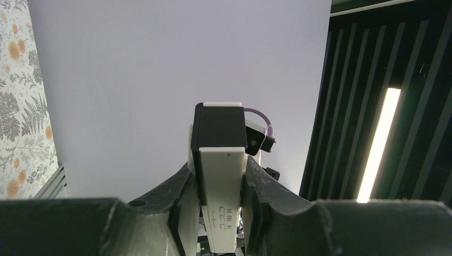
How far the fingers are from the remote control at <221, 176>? 1.7 inches away.
